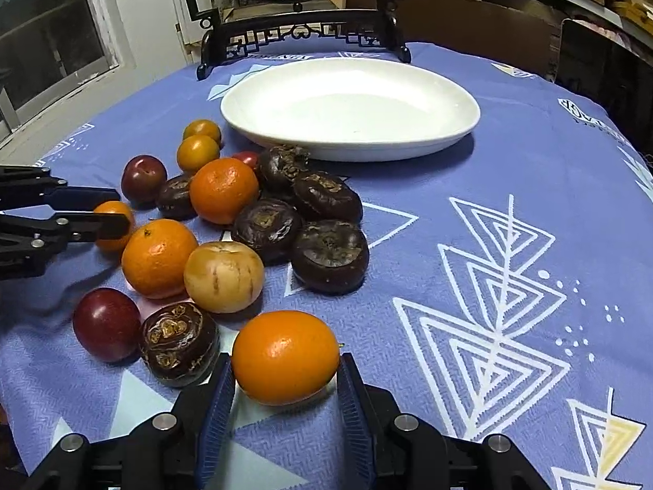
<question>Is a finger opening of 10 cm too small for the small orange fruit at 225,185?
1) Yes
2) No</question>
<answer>2)</answer>
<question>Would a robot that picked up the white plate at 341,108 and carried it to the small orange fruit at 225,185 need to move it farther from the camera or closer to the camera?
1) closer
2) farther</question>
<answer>1)</answer>
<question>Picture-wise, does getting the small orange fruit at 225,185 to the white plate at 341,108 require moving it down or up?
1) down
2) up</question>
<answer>2)</answer>
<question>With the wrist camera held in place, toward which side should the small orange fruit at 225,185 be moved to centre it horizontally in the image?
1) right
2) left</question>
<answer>1)</answer>
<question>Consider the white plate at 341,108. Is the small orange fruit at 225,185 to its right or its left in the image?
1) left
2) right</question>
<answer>1)</answer>
